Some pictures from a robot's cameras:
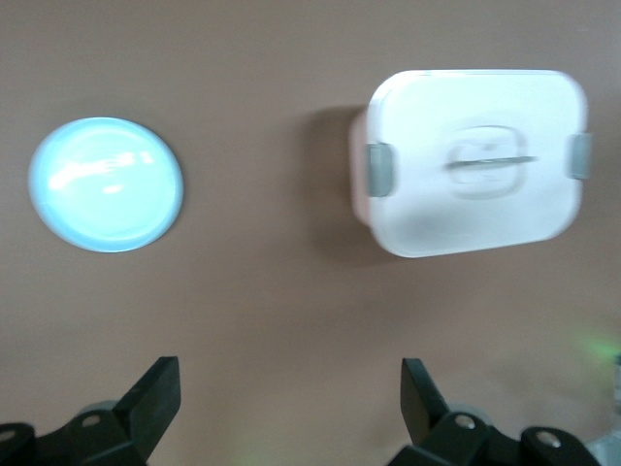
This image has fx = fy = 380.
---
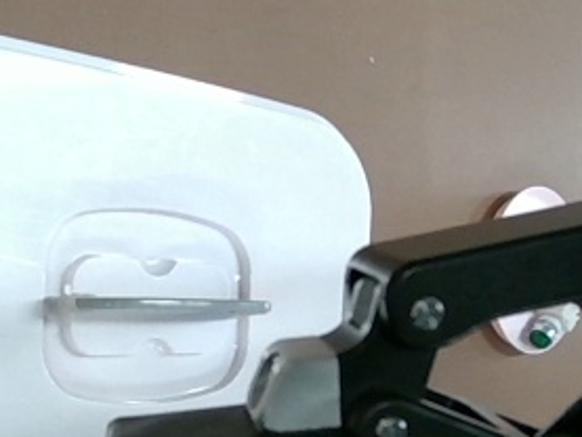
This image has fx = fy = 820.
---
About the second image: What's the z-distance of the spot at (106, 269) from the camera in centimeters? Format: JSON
{"value_cm": 39.0}
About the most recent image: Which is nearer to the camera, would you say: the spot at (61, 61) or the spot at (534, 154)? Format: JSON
{"value": "spot at (61, 61)"}
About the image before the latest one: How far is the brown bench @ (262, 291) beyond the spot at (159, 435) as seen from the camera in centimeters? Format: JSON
{"value_cm": 48.3}
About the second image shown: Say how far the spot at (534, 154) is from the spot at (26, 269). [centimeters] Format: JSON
{"value_cm": 70.4}
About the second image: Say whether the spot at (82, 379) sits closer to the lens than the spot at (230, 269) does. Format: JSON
{"value": true}
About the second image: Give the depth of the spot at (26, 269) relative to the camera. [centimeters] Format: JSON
{"value_cm": 36.1}
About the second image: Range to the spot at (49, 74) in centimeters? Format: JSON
{"value_cm": 37.3}
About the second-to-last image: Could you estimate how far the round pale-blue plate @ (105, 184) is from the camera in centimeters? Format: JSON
{"value_cm": 52.3}
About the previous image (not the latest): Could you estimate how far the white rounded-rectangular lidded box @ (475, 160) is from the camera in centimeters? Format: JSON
{"value_cm": 50.0}
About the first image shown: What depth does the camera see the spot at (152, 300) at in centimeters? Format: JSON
{"value_cm": 57.2}
